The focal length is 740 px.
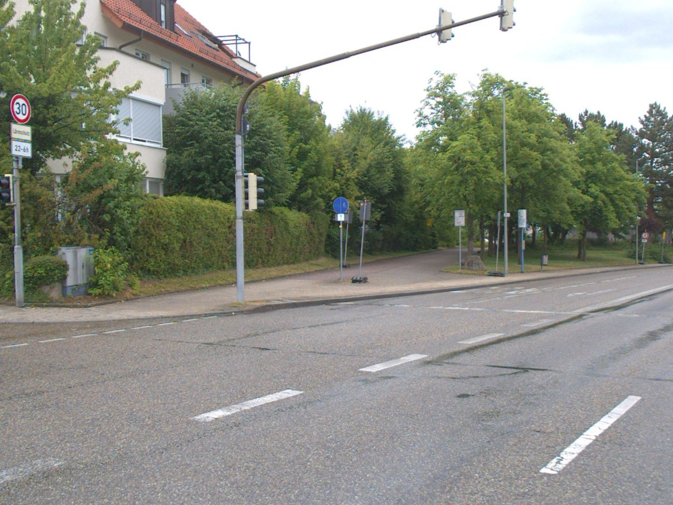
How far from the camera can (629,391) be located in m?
7.75

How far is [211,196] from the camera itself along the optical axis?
28505 mm

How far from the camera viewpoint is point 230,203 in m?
27.7

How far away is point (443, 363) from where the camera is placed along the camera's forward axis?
954 centimetres

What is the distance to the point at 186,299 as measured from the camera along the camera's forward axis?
740 inches

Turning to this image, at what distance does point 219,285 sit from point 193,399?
16120 millimetres

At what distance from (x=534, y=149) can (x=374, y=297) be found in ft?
74.6

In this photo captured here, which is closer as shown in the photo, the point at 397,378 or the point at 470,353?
the point at 397,378

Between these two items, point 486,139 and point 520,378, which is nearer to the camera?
point 520,378

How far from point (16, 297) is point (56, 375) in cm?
809

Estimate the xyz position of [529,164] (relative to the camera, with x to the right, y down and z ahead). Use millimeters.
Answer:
(10747, -4670, 41045)

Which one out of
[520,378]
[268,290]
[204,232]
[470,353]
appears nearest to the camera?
[520,378]

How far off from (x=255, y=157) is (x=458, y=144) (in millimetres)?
10790

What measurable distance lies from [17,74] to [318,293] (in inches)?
387

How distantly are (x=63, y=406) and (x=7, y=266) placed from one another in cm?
1046

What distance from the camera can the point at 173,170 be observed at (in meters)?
28.5

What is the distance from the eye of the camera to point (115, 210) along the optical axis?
18437mm

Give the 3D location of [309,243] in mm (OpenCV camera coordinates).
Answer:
(-1343, -446, 36414)

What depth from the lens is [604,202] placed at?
55128mm

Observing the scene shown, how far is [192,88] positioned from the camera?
3163 centimetres

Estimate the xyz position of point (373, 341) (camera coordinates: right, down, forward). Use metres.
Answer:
(0.58, 1.35, 11.71)

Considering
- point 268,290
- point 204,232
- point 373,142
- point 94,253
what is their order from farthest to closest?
point 373,142, point 204,232, point 268,290, point 94,253

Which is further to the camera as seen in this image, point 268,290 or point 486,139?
point 486,139
